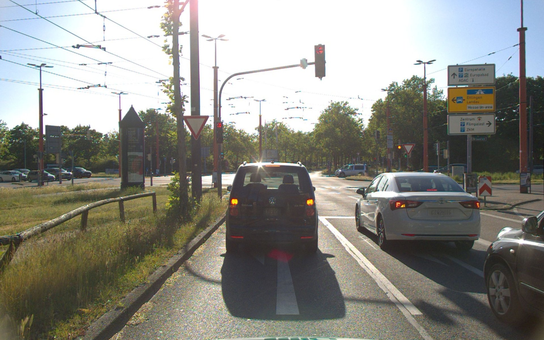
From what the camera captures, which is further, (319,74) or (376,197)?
(319,74)

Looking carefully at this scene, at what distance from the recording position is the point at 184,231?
965 centimetres

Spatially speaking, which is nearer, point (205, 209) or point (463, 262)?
point (463, 262)

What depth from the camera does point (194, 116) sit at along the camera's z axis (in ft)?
47.4

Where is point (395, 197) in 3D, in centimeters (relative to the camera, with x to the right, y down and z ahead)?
(220, 54, 847)

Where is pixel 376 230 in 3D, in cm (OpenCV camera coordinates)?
(215, 130, 986)

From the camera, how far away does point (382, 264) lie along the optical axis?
735 cm

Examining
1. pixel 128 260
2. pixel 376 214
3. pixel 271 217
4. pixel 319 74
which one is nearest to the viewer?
pixel 128 260

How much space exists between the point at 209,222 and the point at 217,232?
550 millimetres

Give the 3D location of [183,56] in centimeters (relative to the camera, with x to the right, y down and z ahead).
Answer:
(-252, -287, 1242)

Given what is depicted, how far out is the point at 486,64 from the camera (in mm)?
22172

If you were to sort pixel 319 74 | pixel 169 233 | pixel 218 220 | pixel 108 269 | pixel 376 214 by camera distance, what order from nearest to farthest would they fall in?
pixel 108 269
pixel 169 233
pixel 376 214
pixel 218 220
pixel 319 74

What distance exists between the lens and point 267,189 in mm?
9825

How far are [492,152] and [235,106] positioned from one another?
4343cm

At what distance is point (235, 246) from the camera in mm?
8434

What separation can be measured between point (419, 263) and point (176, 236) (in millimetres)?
4433

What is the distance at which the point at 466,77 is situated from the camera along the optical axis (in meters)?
22.3

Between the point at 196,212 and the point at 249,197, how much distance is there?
459cm

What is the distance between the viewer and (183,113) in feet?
40.8

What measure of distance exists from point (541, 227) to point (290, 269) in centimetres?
389

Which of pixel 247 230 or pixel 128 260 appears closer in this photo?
pixel 128 260

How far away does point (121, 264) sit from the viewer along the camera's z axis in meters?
6.32

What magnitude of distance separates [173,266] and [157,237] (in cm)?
207
